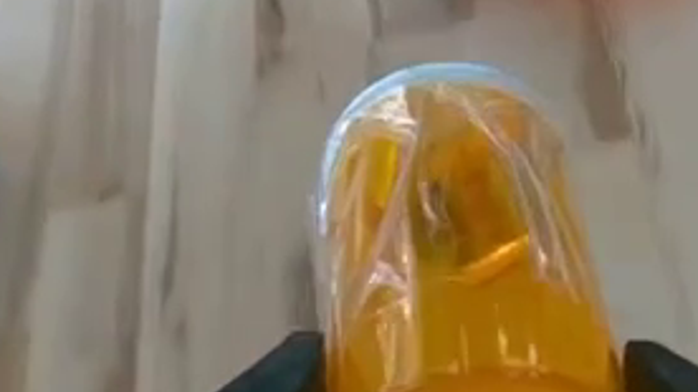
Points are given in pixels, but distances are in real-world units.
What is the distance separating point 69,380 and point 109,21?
165mm

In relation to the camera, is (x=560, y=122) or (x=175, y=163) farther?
(x=175, y=163)

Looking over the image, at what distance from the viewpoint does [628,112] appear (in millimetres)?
269

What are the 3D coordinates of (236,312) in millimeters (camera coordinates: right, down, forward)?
(-38, 40, 284)

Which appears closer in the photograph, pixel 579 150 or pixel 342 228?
pixel 342 228

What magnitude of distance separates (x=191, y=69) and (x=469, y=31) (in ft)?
0.382

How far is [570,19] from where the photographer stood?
29.5 centimetres

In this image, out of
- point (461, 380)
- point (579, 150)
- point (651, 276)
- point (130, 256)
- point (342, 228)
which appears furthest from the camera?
point (130, 256)

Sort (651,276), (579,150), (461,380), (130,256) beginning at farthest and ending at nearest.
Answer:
(130,256) > (579,150) > (651,276) > (461,380)

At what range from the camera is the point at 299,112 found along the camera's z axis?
31.6 centimetres

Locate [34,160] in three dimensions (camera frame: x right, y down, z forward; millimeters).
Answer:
(-130, -14, 352)

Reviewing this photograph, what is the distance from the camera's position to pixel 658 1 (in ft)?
0.936

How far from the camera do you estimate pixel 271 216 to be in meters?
0.298

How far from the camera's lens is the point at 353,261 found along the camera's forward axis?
4.36 inches

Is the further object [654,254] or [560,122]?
[560,122]

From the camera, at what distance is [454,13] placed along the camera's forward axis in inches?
12.34

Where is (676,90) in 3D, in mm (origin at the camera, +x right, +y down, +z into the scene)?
(109, -35, 267)

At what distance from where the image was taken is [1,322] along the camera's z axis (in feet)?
1.039

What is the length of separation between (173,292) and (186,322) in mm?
14

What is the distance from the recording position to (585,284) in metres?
0.104

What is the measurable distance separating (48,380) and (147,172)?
0.085 metres

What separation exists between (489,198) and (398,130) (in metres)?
0.023
